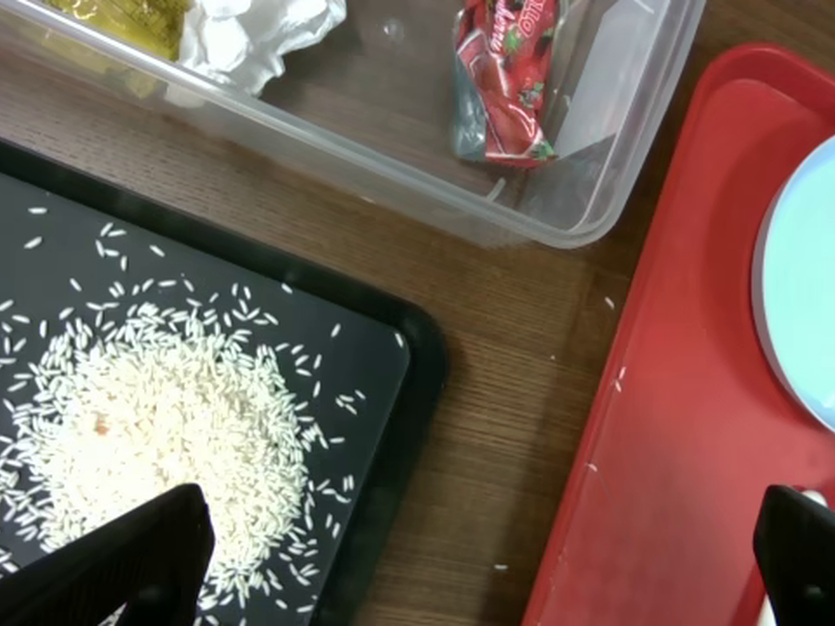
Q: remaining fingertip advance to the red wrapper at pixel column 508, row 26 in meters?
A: 0.209 meters
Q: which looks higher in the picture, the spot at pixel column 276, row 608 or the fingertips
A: The fingertips
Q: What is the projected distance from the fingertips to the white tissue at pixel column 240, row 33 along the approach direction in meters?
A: 0.166 meters
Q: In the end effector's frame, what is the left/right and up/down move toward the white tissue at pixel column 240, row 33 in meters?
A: Left 0.093 meters / up 0.075 meters
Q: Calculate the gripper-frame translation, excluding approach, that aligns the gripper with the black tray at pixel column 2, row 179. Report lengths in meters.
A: Left 0.191 meters / up 0.023 meters
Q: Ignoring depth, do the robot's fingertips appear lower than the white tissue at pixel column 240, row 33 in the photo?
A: Yes
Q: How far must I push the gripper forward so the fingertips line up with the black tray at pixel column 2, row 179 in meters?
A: 0.150 meters
